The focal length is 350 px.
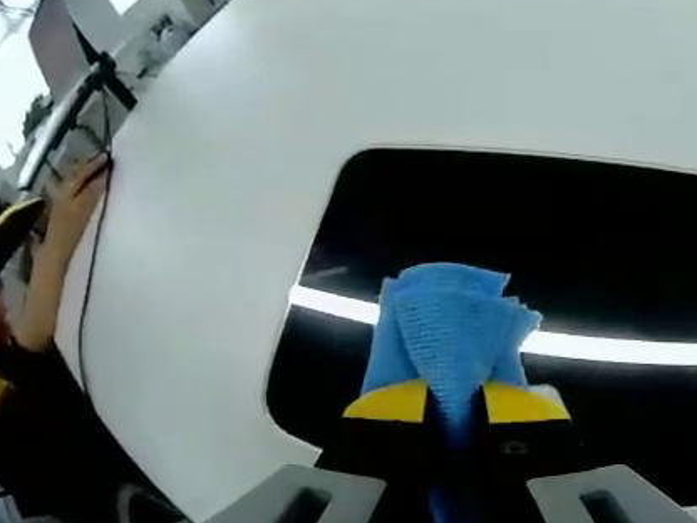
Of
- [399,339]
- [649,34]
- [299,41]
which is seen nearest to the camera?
[399,339]

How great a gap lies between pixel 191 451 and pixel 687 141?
0.335 metres

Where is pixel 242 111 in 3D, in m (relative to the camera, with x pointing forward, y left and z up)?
(0.293, 0.103, 0.131)

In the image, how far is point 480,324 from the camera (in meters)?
0.104

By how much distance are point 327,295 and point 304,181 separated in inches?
3.21

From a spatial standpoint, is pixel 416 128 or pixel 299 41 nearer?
pixel 416 128

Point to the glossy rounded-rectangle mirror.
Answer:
[552,235]

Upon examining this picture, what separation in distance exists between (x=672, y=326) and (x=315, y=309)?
0.159m

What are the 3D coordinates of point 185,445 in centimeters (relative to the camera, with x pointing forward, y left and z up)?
(17.9, 10.6, -11.1)

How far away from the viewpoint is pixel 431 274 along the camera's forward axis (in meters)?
0.114

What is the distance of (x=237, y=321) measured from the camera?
0.194 metres

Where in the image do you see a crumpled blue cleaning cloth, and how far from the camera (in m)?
(448, 327), 0.104 m

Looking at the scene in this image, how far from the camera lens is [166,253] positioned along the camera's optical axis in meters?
0.253

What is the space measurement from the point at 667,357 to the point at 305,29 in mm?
418

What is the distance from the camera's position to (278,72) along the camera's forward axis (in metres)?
0.300

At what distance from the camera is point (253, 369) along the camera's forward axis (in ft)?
0.581

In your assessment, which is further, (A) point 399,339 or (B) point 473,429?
(A) point 399,339

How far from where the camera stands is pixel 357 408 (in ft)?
0.302

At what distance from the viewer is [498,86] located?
7.25 inches
